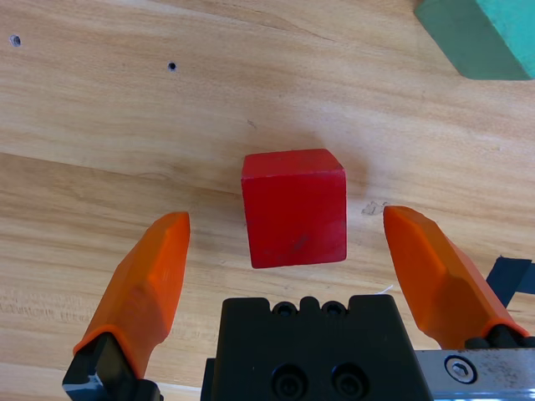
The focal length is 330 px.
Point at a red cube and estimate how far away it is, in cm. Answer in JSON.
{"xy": [294, 188], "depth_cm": 12.4}
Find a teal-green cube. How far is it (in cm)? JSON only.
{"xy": [486, 37], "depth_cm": 11.3}
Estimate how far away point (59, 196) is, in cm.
16.8
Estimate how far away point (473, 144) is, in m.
0.161
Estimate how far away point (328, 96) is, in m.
0.152
